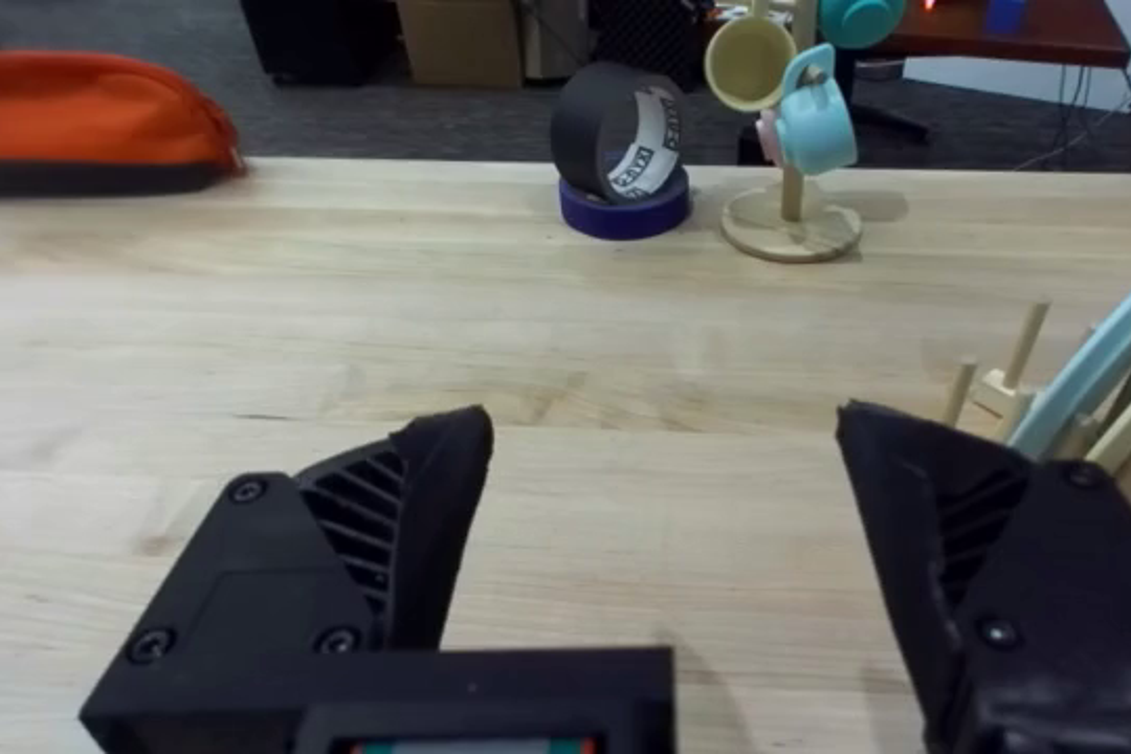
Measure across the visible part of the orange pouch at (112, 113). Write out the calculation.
Real size ≈ 10.5 cm
Edges: (112, 55), (112, 193)
Apparent size = 193 − 55 = 138 px
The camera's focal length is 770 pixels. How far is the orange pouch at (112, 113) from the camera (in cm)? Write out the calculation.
Distance = focal length × real size ÷ apparent size = 770 × 10.5 ÷ 138 = 58.6 cm
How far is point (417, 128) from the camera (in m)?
2.800
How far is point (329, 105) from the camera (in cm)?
298.4
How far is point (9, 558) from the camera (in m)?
0.344
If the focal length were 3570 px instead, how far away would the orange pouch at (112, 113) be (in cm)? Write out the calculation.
Distance = focal length × real size ÷ apparent size = 3570 × 10.5 ÷ 138 = 271.6 cm
